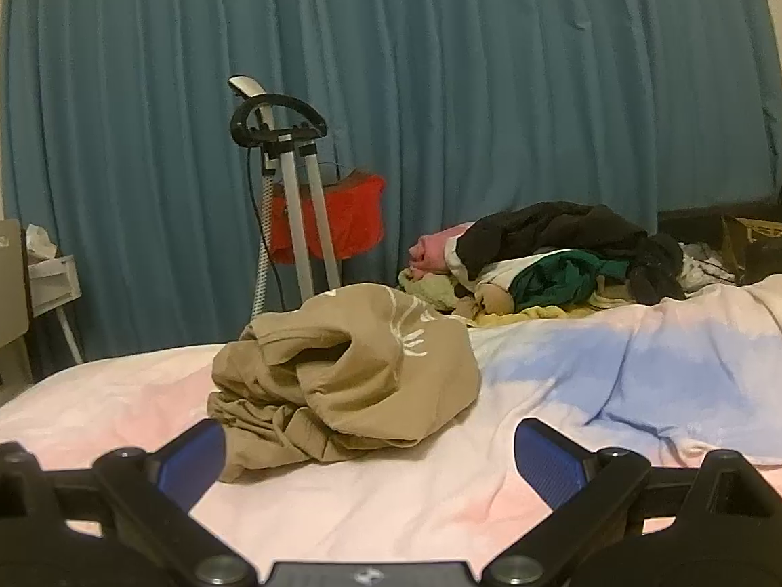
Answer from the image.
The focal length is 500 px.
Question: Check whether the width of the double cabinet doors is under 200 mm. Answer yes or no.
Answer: Not found.

